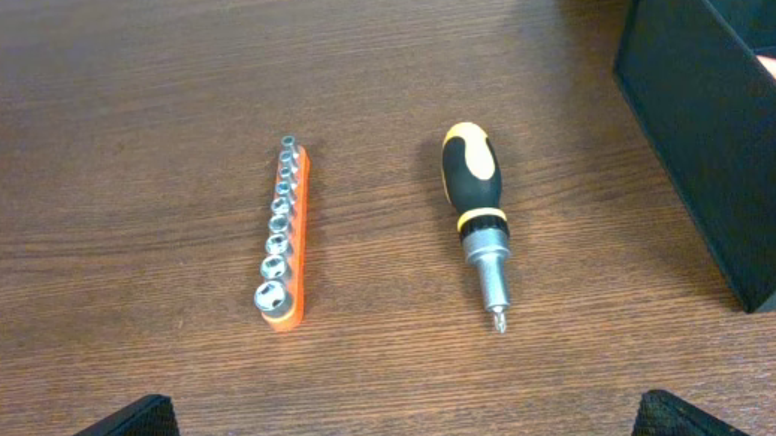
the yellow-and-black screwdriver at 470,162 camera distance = 10in.
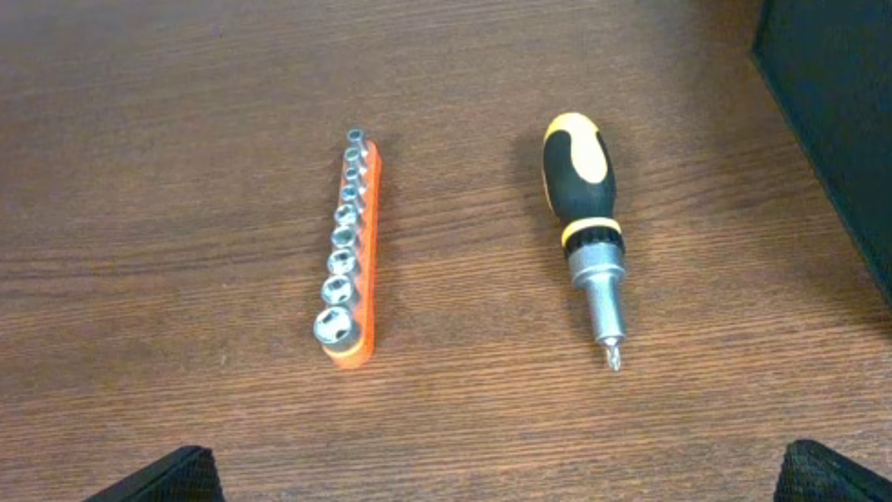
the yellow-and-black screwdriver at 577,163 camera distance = 10in.
